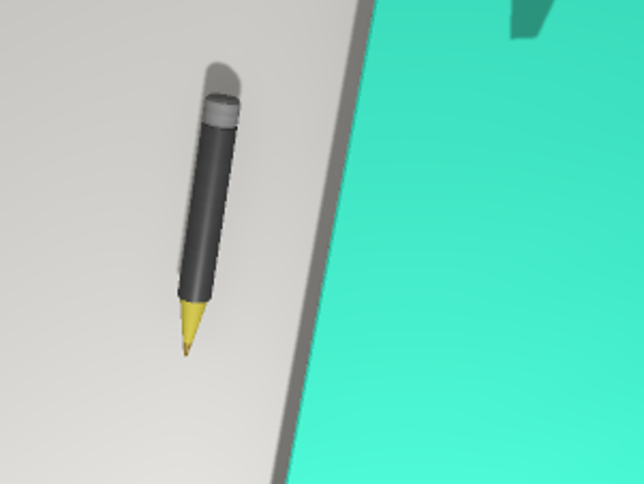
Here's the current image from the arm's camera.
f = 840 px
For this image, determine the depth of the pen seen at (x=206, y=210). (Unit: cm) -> Roughly 25.6 centimetres
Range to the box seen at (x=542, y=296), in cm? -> Roughly 24.7 centimetres
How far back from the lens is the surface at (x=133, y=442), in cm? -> Roughly 29.7 centimetres
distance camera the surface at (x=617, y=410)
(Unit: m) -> Roughly 0.257 metres
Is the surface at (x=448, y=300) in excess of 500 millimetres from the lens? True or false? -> False
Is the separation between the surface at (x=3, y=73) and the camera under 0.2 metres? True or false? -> False
